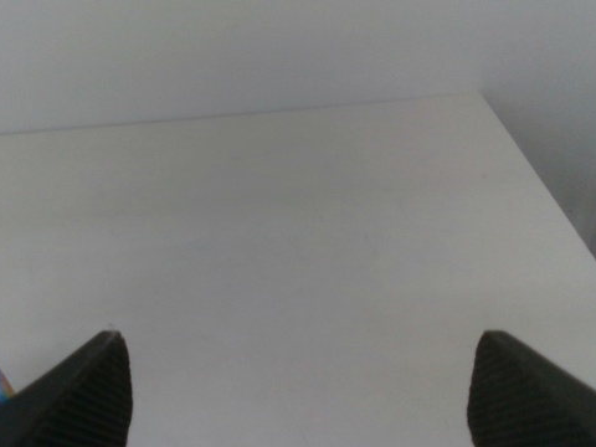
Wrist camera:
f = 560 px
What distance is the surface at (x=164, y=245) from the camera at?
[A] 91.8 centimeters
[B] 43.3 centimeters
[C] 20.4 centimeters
B
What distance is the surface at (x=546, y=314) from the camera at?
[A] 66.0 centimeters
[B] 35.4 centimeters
B
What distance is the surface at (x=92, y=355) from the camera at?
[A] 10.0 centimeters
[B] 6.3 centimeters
A
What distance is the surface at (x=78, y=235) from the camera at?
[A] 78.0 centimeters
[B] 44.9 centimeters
B
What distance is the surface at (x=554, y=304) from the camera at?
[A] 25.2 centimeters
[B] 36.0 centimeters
B
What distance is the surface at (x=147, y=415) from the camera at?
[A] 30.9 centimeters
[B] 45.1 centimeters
A
